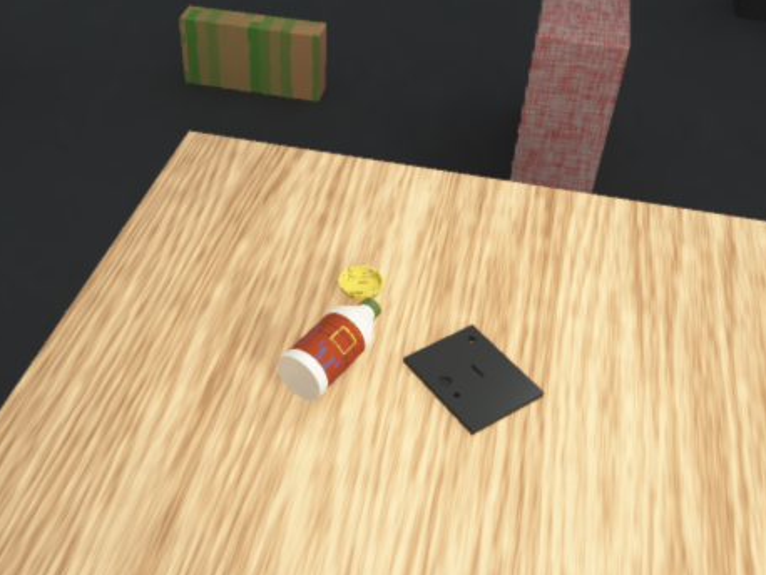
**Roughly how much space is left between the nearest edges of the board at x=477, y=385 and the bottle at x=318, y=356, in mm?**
47

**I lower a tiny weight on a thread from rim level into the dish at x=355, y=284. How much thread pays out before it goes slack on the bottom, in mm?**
11

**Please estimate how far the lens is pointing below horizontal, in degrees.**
43

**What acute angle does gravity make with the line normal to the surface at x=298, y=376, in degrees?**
90

